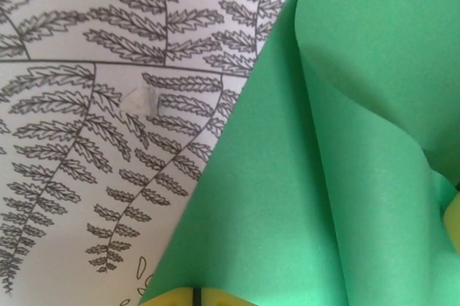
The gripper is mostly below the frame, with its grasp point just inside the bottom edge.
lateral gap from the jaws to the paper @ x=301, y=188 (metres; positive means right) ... 0.025
